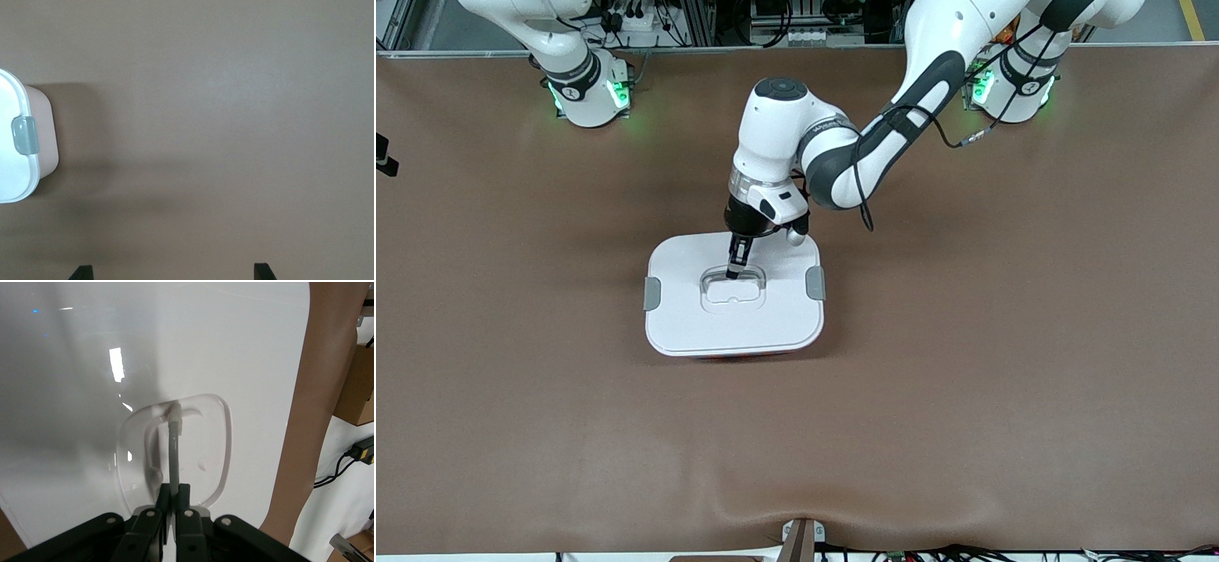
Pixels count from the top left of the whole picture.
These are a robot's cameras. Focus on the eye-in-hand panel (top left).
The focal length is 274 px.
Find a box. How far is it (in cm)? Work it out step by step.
Pixel: (42, 134)
Opposite edges: (12, 74), (12, 201)
Apparent span = 201 - 74 = 127 px
Real span ~ 22.3 cm
Distance = focal length * real span / apparent span = 274 * 22.3 / 127 = 48.1 cm
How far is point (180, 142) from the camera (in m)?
0.618
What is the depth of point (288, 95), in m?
0.595
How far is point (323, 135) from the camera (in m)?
0.610
